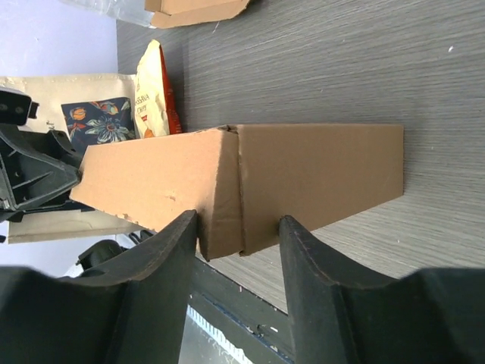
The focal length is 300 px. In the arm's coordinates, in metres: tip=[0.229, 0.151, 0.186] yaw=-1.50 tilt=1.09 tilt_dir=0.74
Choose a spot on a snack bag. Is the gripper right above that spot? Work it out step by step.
Snack bag: pixel (155, 114)
Spot straight below the gripper: (391, 190)
Gap right in the picture ≈ -0.355 m
Gap up in the picture ≈ 0.092 m
Picture right, in the arm's axes = (cos(yaw), sin(yaw)) = (cos(-1.50), sin(-1.50)) = (0.071, -0.997)
Picture up, in the arm's axes = (-sin(yaw), cos(yaw)) = (0.997, 0.071)
Move = gap right × picture right + gap up × picture up = -0.355 × (0.071, -0.997) + 0.092 × (0.997, 0.071) = (0.067, 0.360) m
Goal = tip + move = (0.229, 0.151) + (0.067, 0.360) = (0.296, 0.511) m
Length of the move = √(0.067² + 0.360²) = 0.366 m
Lined up (within 0.02 m)? 0.366 ≥ 0.02, so no
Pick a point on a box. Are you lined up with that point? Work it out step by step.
Box: pixel (245, 176)
Spot straight below the gripper: (391, 190)
Gap right in the picture ≈ 0.014 m (measured in the arm's xy plane; from this camera angle, the point appears left of the landing spot)
Gap up in the picture ≈ 0.022 m
Picture right, in the arm's axes = (cos(yaw), sin(yaw)) = (cos(-1.50), sin(-1.50)) = (0.071, -0.997)
Picture up, in the arm's axes = (-sin(yaw), cos(yaw)) = (0.997, 0.071)
Move = gap right × picture right + gap up × picture up = 0.014 × (0.071, -0.997) + 0.022 × (0.997, 0.071) = (0.023, -0.012) m
Goal = tip + move = (0.229, 0.151) + (0.023, -0.012) = (0.252, 0.139) m
Length of the move = √(0.023² + (-0.012)²) = 0.026 m
Lined up (within 0.02 m)? 0.026 ≥ 0.02, so no
